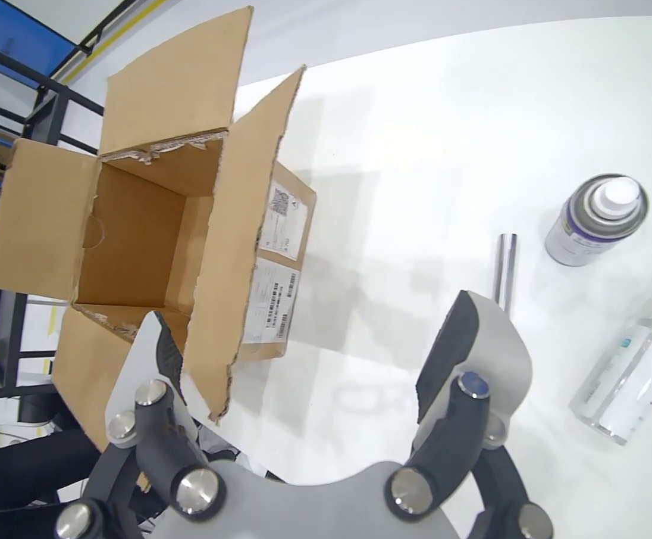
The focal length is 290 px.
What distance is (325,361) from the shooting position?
0.367m

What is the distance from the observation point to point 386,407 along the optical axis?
0.321 metres

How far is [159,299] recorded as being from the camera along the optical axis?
1.662ft

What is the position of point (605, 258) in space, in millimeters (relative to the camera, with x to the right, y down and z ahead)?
(247, -9, 249)

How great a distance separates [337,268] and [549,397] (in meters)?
0.253

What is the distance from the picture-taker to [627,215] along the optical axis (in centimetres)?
16.9

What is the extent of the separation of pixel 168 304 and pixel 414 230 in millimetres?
441

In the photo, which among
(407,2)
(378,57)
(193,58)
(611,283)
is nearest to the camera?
(611,283)

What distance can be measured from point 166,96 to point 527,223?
42.0 centimetres

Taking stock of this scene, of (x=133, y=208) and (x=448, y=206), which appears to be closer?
(x=448, y=206)

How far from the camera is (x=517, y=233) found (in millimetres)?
287

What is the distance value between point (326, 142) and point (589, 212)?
0.326m

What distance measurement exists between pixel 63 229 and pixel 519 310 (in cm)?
58.3

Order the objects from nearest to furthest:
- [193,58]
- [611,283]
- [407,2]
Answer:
1. [611,283]
2. [193,58]
3. [407,2]

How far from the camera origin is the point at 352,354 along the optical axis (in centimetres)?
35.1

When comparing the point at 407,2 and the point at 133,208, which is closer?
the point at 133,208

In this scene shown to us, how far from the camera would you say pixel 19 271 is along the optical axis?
1.225 feet

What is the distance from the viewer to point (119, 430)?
0.073 metres

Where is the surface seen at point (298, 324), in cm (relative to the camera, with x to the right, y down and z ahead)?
(-4.2, 7.9, 39.5)

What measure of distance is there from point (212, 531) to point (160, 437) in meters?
0.028

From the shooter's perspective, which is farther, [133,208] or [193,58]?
[133,208]

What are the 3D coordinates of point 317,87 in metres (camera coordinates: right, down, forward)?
(-0.015, -0.274, 0.442)

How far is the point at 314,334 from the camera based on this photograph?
38.0cm
